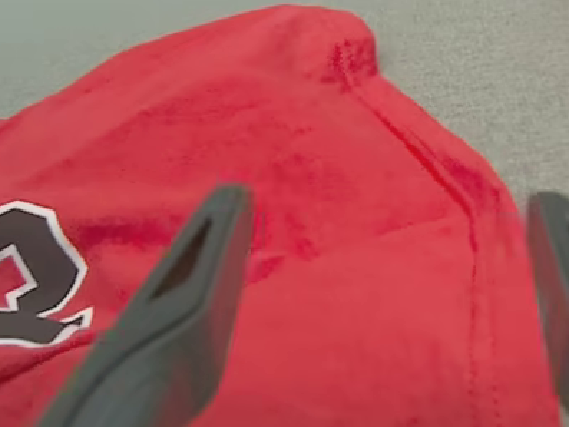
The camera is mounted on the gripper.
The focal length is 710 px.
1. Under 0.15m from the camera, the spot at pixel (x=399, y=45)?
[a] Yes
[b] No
b
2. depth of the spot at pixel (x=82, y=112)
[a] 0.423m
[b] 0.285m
b
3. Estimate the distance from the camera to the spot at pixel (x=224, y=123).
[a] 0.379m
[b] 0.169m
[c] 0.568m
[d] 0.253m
d
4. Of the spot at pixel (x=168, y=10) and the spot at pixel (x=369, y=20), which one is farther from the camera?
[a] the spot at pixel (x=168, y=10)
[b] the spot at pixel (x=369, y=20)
a
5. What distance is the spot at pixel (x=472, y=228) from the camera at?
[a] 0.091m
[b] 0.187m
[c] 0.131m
b
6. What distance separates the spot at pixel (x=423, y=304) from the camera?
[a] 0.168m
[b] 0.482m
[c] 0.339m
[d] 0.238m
a
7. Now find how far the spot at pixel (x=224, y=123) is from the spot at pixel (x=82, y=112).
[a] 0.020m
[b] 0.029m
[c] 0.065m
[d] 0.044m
c
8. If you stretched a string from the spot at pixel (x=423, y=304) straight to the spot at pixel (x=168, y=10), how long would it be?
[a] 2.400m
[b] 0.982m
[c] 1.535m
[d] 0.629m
d
